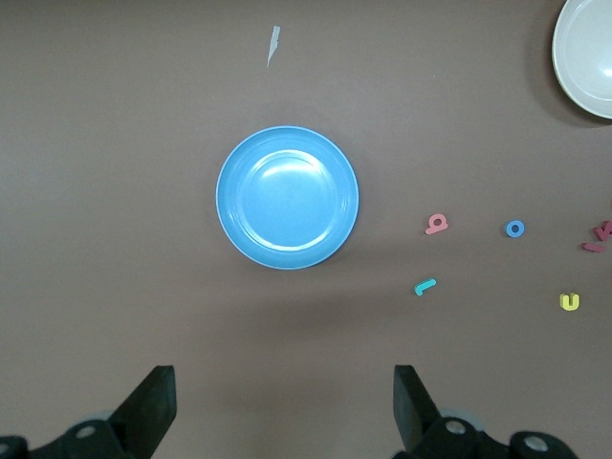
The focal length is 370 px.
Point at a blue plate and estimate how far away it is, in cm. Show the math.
Position in the image: (288, 191)
Edge pixels: (287, 126), (287, 269)
Size in pixels = 269 - 126 = 143 px
Real size ≈ 19.9 cm
Depth = focal length × real size / size in pixels = 370 × 19.9 / 143 = 51.5 cm
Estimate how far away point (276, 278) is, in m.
0.554
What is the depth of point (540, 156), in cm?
51.5
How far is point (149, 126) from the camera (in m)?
0.528
